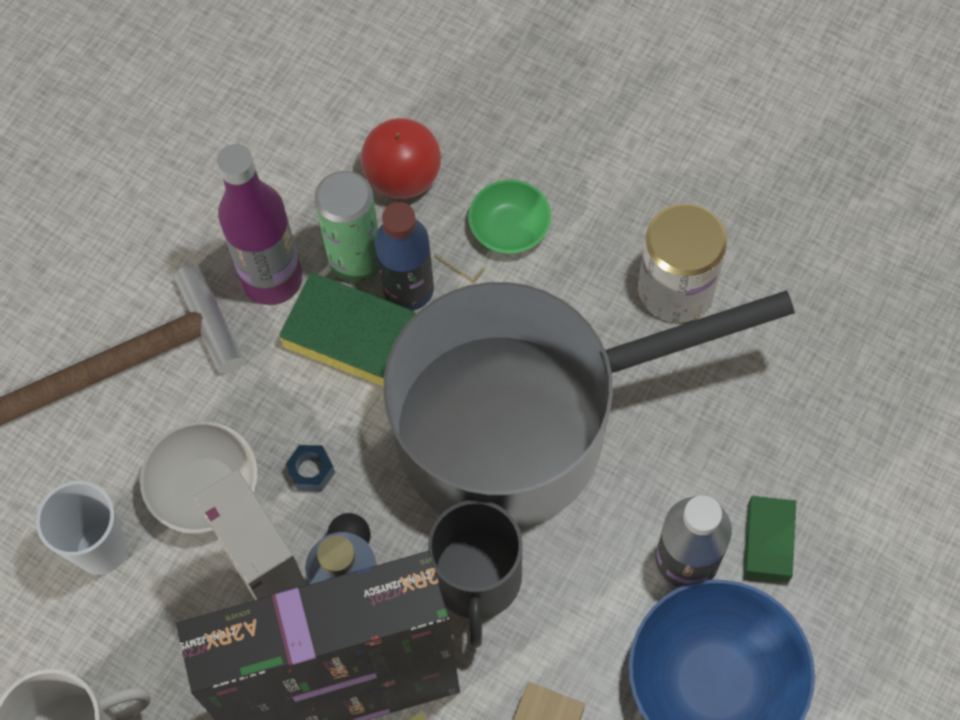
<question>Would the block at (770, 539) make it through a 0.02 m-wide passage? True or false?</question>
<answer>False</answer>
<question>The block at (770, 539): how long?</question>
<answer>End to end, the block at (770, 539) spans about 0.07 m.</answer>
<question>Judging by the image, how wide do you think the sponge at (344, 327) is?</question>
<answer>The breadth of the sponge at (344, 327) is about 0.10 m.</answer>
